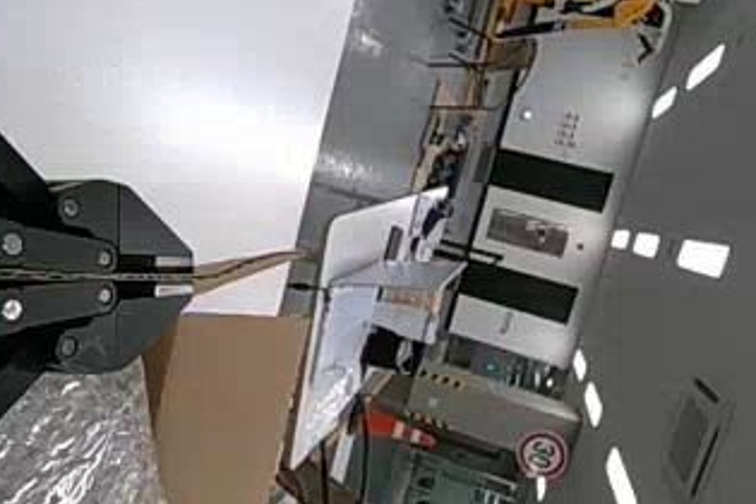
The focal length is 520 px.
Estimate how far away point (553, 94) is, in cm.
993.4
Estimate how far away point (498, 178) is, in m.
10.253
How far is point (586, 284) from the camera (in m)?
9.996
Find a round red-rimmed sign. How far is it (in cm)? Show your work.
Location: (543, 454)
Endpoints: (517, 454), (567, 454)
Span in the image = 567 − 517 = 50 px
Actual span ≈ 45.8 cm
Distance = focal length × actual span ÷ span in the image = 520 × 45.8 ÷ 50 = 476.3 cm
